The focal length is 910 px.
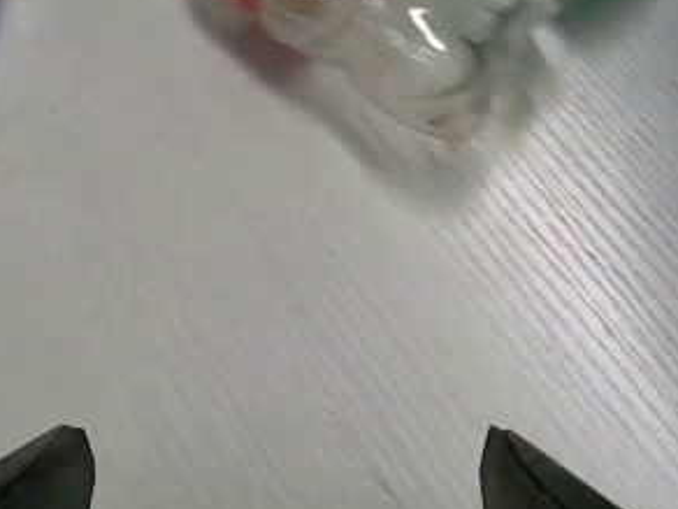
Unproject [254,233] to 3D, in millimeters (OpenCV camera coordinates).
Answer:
(-27, -6, 294)

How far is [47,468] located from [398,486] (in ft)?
0.53

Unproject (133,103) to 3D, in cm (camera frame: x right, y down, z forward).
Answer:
(-6.9, -5.0, 31.2)

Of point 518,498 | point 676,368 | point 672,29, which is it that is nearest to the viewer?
point 518,498

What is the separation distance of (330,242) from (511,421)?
0.08 metres

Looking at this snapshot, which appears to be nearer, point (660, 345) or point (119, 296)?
point (660, 345)

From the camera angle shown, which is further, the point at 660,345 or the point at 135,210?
the point at 135,210

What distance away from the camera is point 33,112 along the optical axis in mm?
318

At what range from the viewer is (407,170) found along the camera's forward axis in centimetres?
29.0

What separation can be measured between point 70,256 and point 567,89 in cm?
16.9

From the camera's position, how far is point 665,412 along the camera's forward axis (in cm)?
26.0

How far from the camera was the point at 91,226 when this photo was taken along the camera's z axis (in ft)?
1.00

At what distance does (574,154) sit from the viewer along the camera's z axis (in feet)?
0.92

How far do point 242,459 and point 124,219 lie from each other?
3.50 inches

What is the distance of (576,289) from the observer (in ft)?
0.89

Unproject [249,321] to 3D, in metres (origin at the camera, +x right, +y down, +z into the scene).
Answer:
(-0.028, 0.022, 0.288)

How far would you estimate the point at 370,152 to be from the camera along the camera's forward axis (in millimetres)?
293

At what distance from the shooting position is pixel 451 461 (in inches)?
10.54

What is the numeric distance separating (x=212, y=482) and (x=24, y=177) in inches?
4.87

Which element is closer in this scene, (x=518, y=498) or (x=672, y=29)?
(x=518, y=498)

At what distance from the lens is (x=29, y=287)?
1.000 ft

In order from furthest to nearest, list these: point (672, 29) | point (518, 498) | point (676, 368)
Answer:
point (672, 29)
point (676, 368)
point (518, 498)
